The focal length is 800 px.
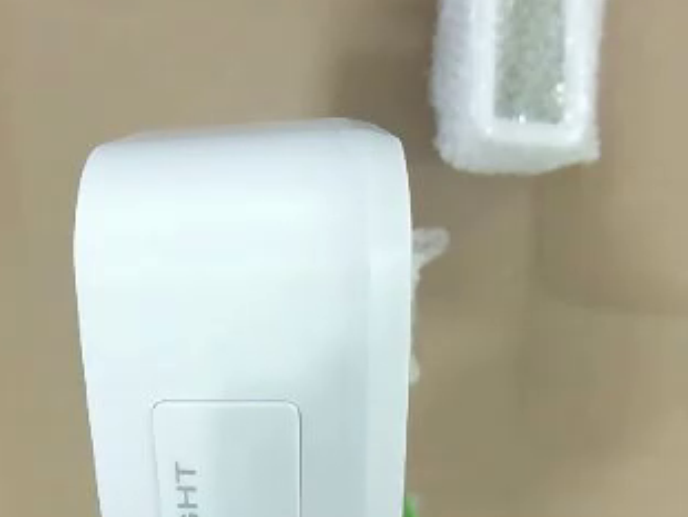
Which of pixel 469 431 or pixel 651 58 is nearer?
pixel 651 58

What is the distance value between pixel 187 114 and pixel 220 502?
420mm

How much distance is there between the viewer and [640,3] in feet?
1.61

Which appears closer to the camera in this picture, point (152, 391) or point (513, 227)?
point (152, 391)

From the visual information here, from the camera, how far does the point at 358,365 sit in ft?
0.34

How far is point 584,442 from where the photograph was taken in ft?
1.78

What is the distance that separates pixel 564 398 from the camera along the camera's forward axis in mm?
536

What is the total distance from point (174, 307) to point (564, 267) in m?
0.45

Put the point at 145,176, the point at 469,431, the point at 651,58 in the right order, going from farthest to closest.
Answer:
the point at 469,431 > the point at 651,58 > the point at 145,176

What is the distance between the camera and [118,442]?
4.14 inches

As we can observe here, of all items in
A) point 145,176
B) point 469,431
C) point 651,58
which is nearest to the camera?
point 145,176

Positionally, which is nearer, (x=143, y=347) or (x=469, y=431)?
(x=143, y=347)

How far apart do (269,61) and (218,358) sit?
1.366 ft

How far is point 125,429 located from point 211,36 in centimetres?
42.3

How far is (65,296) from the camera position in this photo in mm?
519

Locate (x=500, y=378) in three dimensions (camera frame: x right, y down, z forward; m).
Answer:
(0.106, 0.079, 0.533)

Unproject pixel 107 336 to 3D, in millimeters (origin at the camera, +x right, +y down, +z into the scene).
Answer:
(-31, 10, 102)

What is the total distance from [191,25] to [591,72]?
243 mm

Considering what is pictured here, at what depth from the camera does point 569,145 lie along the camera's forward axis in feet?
1.44

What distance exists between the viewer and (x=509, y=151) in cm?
44.4

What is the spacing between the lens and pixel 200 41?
1.616 ft

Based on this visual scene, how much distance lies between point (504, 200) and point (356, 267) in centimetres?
42.5

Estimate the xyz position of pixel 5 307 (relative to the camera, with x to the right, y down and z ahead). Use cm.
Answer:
(-23.0, 3.1, 52.0)
